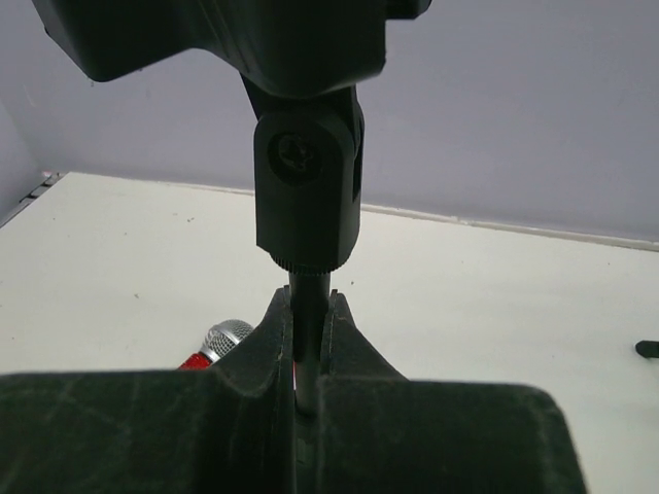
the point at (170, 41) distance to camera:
83 mm
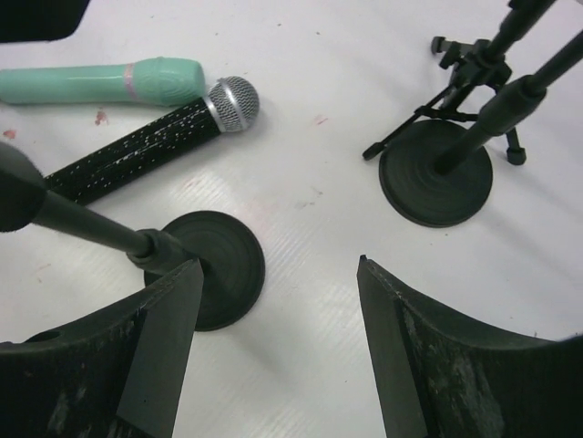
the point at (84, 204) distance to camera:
328 mm
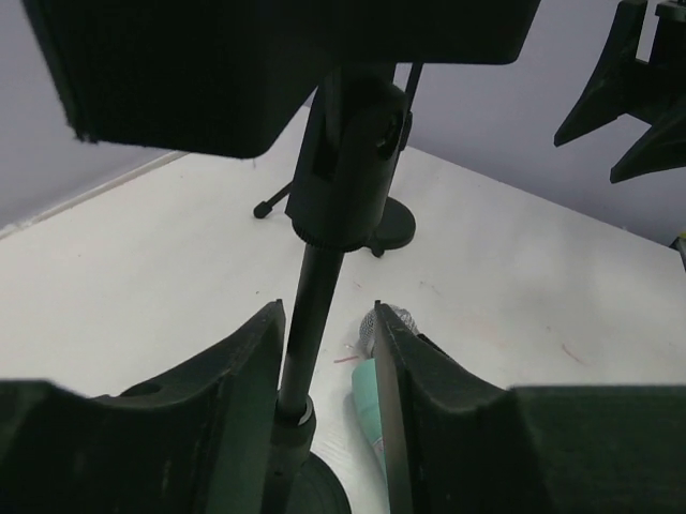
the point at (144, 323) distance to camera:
366 mm
